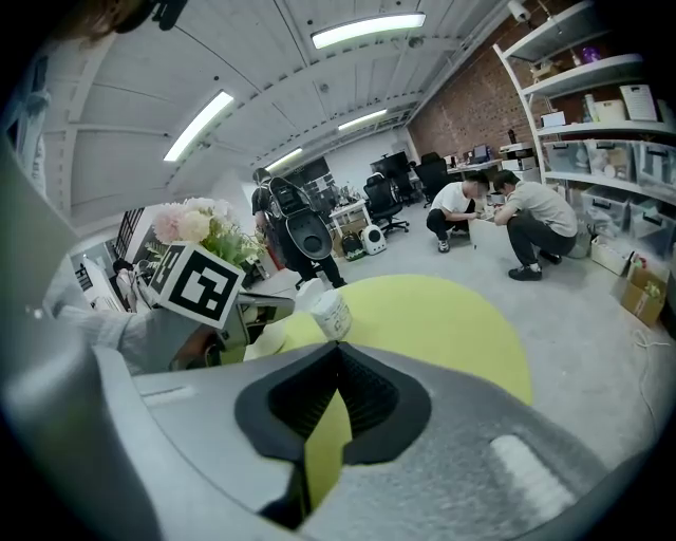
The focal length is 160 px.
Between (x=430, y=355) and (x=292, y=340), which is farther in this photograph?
(x=292, y=340)

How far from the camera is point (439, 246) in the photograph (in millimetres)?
1615

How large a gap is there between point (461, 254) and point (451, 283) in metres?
1.562

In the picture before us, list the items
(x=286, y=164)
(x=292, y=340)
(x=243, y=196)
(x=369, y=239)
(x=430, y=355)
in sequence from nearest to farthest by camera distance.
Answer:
(x=430, y=355) → (x=292, y=340) → (x=369, y=239) → (x=243, y=196) → (x=286, y=164)

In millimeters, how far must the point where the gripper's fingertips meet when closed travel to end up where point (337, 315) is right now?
184

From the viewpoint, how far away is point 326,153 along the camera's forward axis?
456.6 cm

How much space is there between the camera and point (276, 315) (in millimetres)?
213

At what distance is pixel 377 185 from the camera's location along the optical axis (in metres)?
2.851

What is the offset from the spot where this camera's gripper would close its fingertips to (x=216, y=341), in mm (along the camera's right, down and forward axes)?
(-124, 28, 34)

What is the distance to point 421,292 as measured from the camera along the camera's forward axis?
1.032ft

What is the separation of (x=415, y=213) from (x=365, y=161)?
2516 mm

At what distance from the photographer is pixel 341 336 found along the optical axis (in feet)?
0.957

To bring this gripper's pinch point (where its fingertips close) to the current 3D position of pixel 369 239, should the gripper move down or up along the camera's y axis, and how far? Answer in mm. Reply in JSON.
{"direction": "up", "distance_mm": 451}

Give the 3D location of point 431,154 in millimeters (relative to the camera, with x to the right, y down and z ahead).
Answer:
(1670, -1983, 2249)

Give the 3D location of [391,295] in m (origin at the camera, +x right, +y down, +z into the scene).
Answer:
(0.124, 0.064, 0.352)

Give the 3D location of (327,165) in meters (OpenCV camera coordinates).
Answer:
(-0.282, -3.273, 4.654)

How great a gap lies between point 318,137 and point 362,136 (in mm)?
1447

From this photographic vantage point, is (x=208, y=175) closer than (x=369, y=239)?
No

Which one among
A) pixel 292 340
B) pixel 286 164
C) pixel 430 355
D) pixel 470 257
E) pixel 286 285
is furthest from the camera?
pixel 286 164

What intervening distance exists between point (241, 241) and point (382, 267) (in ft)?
5.862

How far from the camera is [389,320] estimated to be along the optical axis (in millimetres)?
287

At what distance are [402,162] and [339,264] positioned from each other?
4.333 meters

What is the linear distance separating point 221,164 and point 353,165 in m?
3.698

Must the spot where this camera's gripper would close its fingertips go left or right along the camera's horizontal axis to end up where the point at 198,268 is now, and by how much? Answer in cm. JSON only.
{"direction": "left", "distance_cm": 11.5}

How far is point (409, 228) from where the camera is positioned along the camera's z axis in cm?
275.2

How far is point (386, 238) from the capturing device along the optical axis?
277.5cm

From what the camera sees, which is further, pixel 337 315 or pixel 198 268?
pixel 337 315
